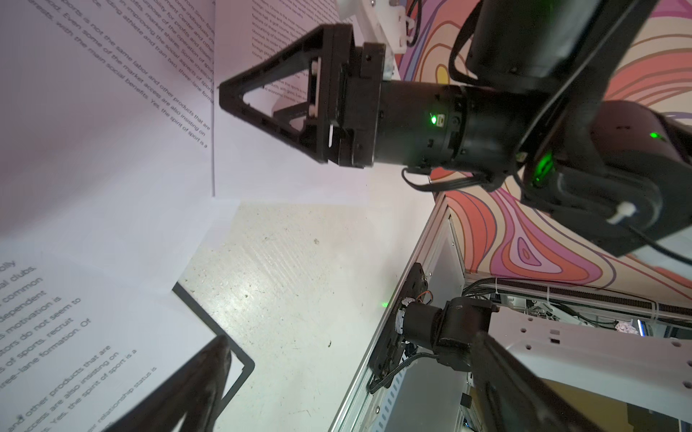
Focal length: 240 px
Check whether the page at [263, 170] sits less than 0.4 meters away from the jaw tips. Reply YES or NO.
YES

